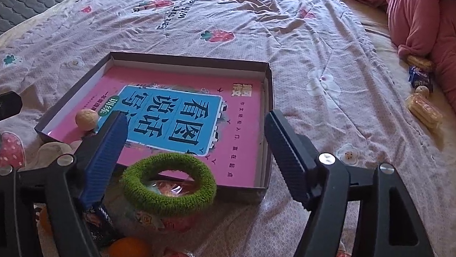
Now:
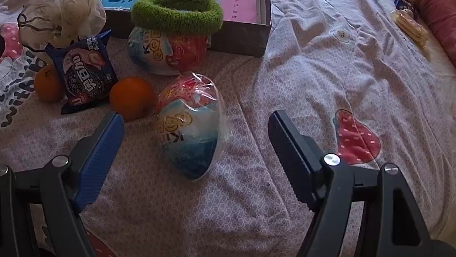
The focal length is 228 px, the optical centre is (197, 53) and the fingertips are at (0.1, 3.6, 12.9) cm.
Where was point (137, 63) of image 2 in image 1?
[133, 222]
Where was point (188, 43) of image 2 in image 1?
[179, 218]
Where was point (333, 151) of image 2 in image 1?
out of view
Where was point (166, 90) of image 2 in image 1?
out of view
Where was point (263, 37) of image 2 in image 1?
[260, 195]
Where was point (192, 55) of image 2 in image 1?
[184, 227]
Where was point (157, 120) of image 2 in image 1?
out of view
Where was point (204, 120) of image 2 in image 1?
out of view
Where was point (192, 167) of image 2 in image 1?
out of view
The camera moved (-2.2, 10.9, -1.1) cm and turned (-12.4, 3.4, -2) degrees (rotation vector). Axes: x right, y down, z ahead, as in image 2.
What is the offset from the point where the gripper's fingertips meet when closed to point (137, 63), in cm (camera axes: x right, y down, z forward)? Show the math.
Match in image 1: (133, 222)
Lens distortion: too large to triangulate
Depth: about 20.3 cm
Right of the camera: about -5.5 cm
Down from the camera: about 1.0 cm
Offset = (right, down, depth) - fingertips = (-5.5, 1.0, 20.3) - (0.1, 3.6, 12.9) = (-5.6, -2.6, 7.4) cm
Between the fingers? no
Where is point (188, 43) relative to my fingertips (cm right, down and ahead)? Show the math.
Match in image 1: (179, 218)
Lens distortion: too large to triangulate
Depth: about 18.7 cm
Right of the camera = (x - centre x) * depth / focal length = (188 - 197) * 18.7 / 228 = -0.7 cm
Down from the camera = (y - centre y) * depth / focal length = (43 - 53) * 18.7 / 228 = -0.8 cm
Offset = (right, down, depth) - fingertips = (-0.7, -0.8, 18.7) - (0.1, 3.6, 12.9) = (-0.8, -4.4, 5.8) cm
Between the fingers? no
